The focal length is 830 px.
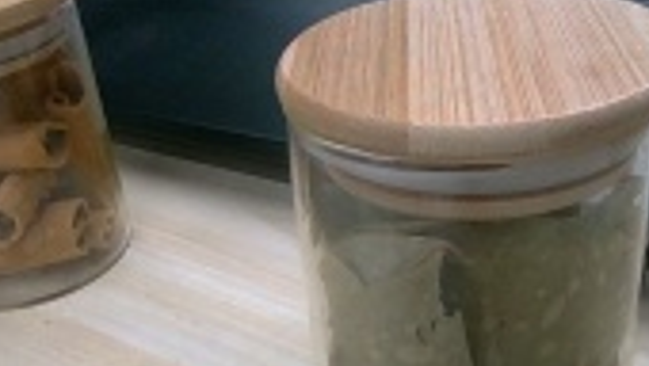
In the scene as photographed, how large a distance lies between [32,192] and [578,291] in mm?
147

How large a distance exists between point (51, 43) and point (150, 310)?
0.072 m

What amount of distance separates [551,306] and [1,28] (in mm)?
142

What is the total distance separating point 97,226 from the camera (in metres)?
0.229

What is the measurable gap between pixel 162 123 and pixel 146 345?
12.9 cm

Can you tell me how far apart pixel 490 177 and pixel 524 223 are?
11mm

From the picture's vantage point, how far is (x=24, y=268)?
22.6cm

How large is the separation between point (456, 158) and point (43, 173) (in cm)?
13.8

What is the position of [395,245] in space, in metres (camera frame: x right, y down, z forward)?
(0.011, 0.010, 0.129)

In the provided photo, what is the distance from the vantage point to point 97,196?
22.8 cm

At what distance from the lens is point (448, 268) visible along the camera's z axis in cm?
12.8

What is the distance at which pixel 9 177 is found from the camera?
0.217m

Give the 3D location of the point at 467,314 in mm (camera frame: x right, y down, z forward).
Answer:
(23, 21, 132)

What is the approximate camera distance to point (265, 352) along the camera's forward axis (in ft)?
0.639

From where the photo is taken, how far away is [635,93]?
0.118 m

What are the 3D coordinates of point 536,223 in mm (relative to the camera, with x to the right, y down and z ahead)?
(31, 6, 125)

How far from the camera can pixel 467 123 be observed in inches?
4.49

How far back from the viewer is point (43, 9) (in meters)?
0.200
